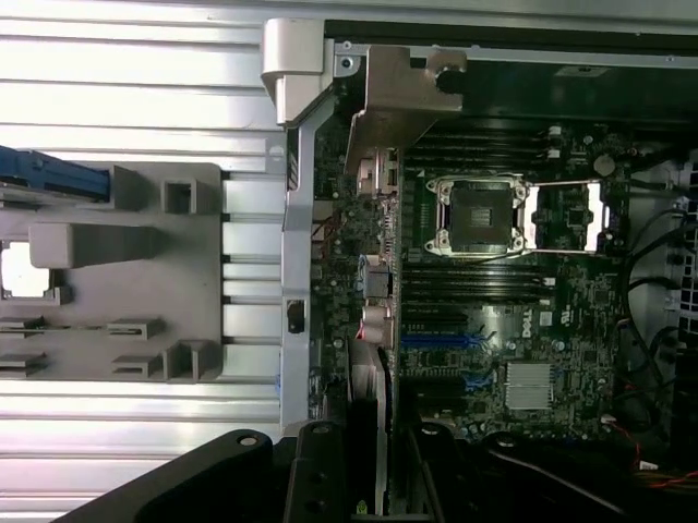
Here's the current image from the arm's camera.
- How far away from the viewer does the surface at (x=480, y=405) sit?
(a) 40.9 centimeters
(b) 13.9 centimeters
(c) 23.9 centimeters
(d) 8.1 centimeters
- (a)
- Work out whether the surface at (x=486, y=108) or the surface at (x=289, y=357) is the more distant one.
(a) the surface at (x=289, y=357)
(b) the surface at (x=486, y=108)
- (b)
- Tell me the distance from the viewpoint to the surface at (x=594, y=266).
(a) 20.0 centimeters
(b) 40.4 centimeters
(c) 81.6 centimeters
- (b)
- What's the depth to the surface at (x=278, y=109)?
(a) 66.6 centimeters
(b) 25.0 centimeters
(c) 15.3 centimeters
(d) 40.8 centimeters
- (b)
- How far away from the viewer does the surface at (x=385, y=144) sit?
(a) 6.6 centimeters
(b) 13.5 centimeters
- (b)
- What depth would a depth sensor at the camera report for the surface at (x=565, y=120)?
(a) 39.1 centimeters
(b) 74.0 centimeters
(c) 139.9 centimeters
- (a)
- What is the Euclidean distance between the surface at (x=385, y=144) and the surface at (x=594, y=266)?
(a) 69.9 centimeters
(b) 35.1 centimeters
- (b)
